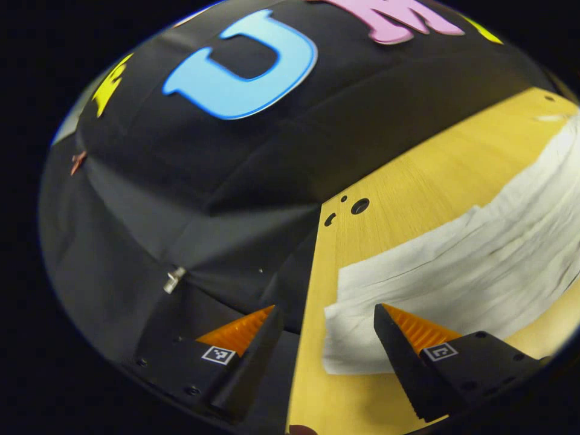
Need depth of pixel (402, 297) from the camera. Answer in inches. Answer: Maybe 7.3 in.
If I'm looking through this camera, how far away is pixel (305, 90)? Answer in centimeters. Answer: Maybe 33.6 cm.
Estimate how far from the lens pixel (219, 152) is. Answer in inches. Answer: I'd estimate 18.5 in.
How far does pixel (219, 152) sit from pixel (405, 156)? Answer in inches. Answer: ~20.2 in
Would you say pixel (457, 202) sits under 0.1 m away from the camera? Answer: nope
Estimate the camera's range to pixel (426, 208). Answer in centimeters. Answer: I'd say 27.0 cm.
